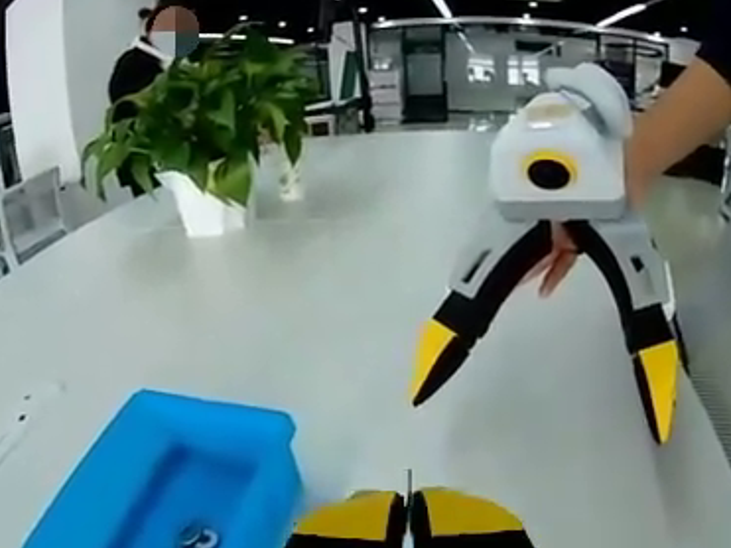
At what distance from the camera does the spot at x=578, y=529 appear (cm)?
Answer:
~17.3 centimetres
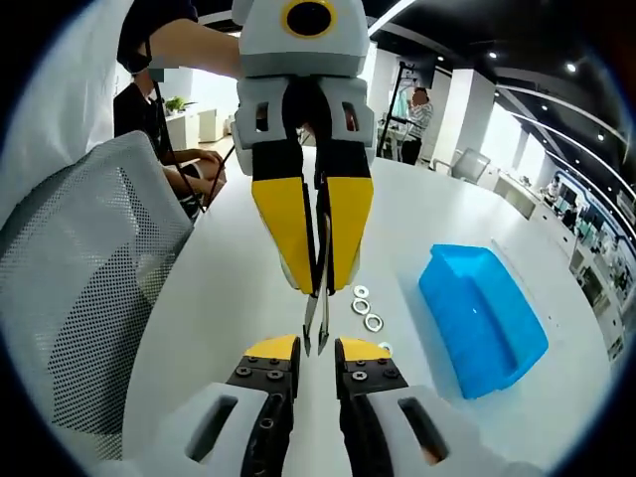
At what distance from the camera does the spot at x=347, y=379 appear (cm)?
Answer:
~6.8 centimetres
